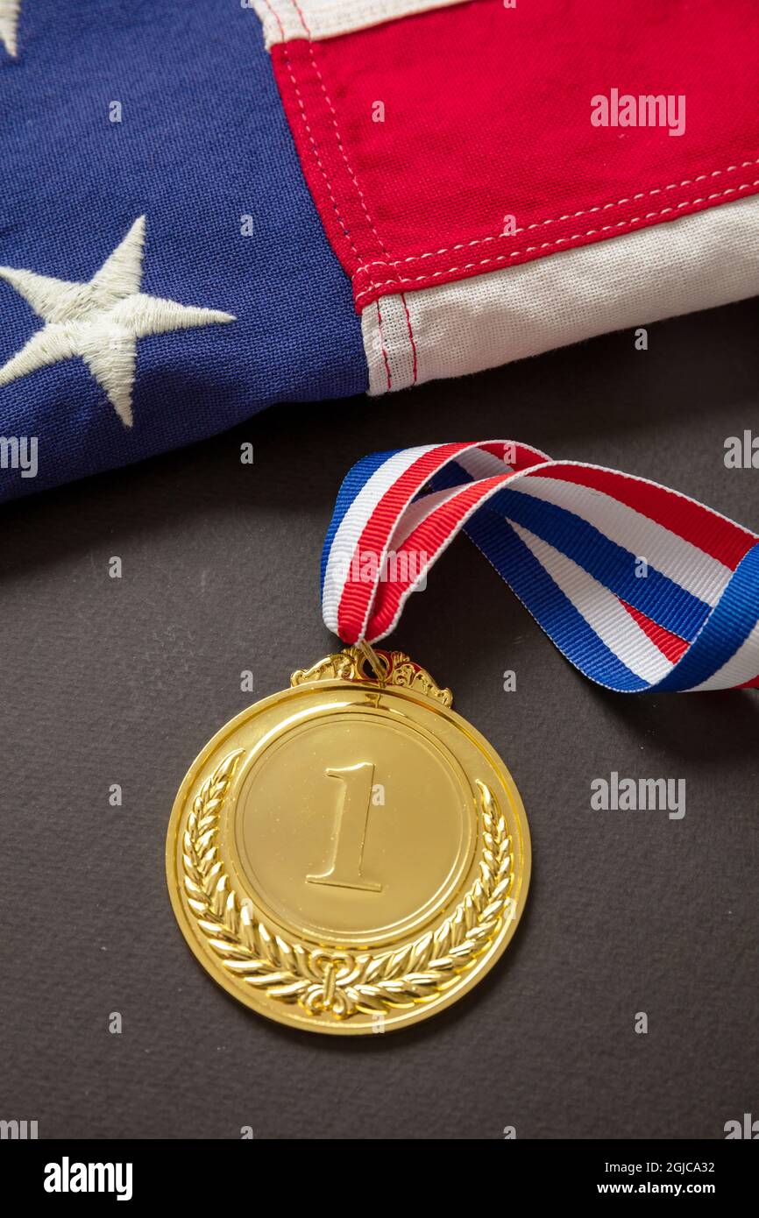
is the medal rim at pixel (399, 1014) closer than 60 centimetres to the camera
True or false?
True

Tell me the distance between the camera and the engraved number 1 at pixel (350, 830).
29 centimetres

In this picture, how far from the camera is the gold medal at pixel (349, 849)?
29 centimetres

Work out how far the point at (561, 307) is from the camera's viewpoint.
31 centimetres

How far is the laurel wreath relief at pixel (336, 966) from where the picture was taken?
28 centimetres

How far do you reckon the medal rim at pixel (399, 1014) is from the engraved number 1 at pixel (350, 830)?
3 centimetres

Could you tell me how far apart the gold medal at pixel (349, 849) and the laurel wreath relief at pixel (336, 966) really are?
2 centimetres

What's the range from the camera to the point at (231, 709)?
30 centimetres

